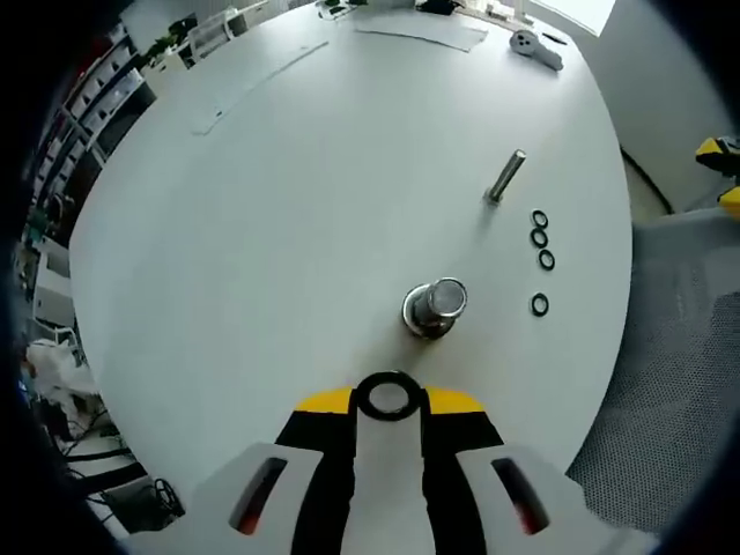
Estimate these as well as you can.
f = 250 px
> What is the Euclidean distance between the stud at pixel (435,309) and the white worktop at pixel (290,208)? A rough figure will do.
Somewhere around 0.16 metres.
> Which is closer to the camera if you compare the white worktop at pixel (290,208) and the stud at pixel (435,309)?
The stud is closest.
> Hey, which is nearer the camera, the spot at (331,414) or the spot at (252,436)?
The nearer one is the spot at (331,414).
> The spot at (185,257) — depth? A rough figure will do.
That's 0.19 metres.
